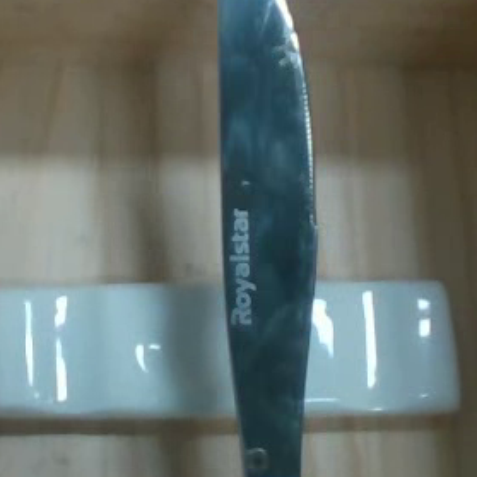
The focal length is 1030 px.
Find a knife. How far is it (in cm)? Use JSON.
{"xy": [265, 267], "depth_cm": 18.3}
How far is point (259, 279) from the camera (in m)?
0.18
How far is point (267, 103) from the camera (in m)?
0.18
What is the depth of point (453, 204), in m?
0.27
